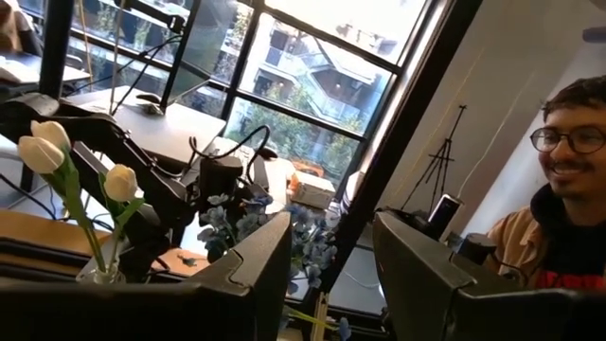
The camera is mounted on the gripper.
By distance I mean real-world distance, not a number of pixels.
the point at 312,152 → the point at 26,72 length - 257 cm
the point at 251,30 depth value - 297 cm
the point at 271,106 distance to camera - 331 cm
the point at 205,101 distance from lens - 317 cm
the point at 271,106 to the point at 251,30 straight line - 76 cm
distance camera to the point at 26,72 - 154 cm
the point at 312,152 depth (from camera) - 361 cm
